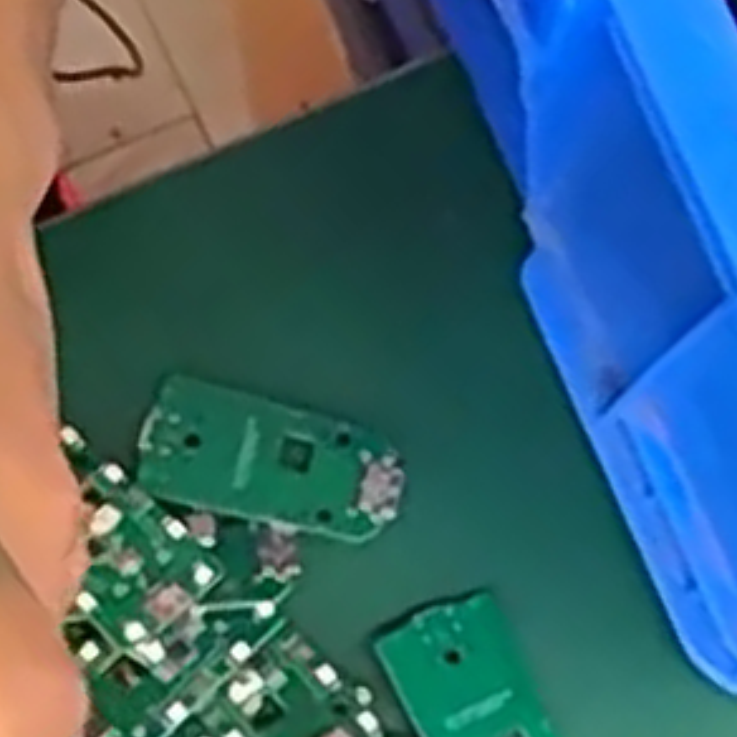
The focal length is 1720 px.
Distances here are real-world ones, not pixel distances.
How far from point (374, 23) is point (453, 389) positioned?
0.418 metres

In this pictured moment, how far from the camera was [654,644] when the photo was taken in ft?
1.375

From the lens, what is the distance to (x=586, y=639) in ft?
1.370

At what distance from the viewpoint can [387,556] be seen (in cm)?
41.8

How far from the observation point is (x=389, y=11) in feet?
2.601

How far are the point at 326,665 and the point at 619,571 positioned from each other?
0.076 meters

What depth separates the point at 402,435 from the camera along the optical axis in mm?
429

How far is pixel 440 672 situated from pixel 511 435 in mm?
61

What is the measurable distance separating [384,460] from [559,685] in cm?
6.8

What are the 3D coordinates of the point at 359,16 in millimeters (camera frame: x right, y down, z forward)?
(-5, -168, 829)

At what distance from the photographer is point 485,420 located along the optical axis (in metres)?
0.429

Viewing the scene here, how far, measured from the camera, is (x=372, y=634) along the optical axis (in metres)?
0.410

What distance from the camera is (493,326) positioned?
0.433 meters

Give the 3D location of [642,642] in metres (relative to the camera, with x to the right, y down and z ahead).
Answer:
(0.065, 0.065, 0.419)

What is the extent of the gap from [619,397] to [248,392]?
8.9cm

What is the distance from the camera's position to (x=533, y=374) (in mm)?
429

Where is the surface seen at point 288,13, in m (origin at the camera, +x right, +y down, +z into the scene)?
(-0.048, -0.214, 1.043)
